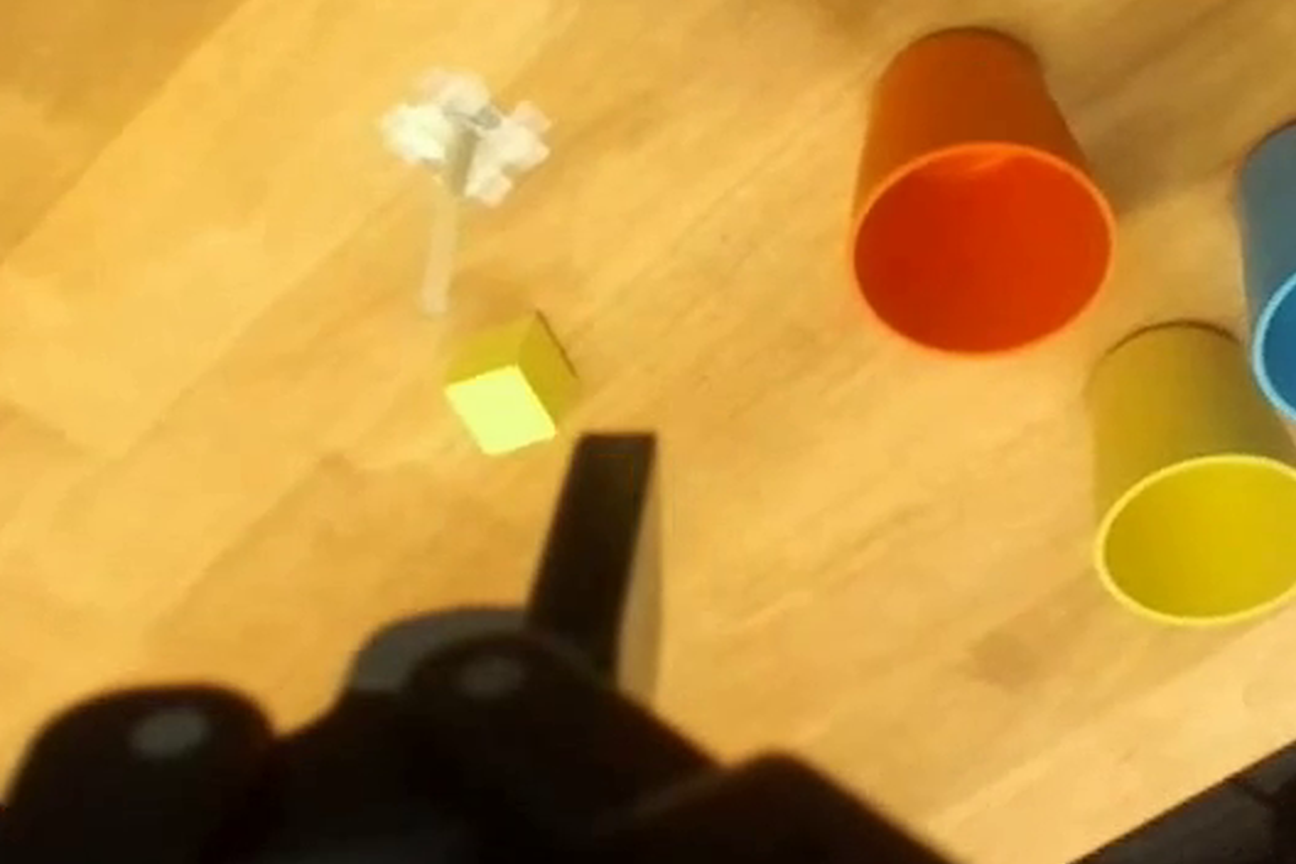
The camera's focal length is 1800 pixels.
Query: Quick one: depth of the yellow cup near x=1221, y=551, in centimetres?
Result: 62.0 cm.
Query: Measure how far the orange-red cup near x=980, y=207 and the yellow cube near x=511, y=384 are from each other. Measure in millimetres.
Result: 172 mm.
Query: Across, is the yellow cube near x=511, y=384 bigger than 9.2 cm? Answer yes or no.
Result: No.
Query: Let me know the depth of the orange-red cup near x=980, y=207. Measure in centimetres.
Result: 56.7 cm.
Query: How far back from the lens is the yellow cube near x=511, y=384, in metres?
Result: 0.614 m.
